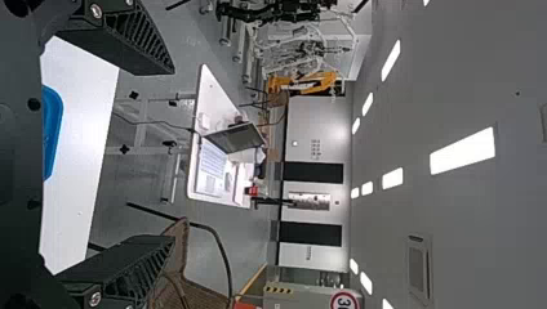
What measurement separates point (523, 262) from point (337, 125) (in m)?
7.507

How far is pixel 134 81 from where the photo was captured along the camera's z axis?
1.940 metres

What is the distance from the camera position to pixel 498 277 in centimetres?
225.0

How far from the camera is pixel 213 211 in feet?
12.155

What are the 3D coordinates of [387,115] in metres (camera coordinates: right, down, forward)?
(2.263, -0.785, 5.765)

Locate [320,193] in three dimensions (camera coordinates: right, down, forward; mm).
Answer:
(1439, 1373, 9466)

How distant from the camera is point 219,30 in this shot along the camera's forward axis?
3455 millimetres

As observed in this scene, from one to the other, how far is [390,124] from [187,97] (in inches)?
196.56

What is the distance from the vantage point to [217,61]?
3436mm

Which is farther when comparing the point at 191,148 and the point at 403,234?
the point at 403,234

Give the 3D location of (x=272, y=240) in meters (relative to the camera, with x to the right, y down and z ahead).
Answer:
(-0.167, 2.886, 9.268)

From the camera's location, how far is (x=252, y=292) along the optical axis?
633.9 cm

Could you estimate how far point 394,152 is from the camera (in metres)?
5.204

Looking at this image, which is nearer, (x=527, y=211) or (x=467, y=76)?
(x=527, y=211)

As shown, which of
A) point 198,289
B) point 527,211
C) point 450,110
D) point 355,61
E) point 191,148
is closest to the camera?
point 191,148

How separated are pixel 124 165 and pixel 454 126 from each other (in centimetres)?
322.5

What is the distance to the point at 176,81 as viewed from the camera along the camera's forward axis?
2.490 metres

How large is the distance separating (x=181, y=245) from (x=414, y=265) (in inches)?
136.36

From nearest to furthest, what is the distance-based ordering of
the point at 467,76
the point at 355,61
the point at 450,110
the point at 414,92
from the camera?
the point at 467,76
the point at 450,110
the point at 414,92
the point at 355,61

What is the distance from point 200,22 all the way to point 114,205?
2065 millimetres

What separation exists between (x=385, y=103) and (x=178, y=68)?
15.661 feet

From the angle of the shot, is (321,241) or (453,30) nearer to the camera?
(453,30)

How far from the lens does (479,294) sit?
2478 mm
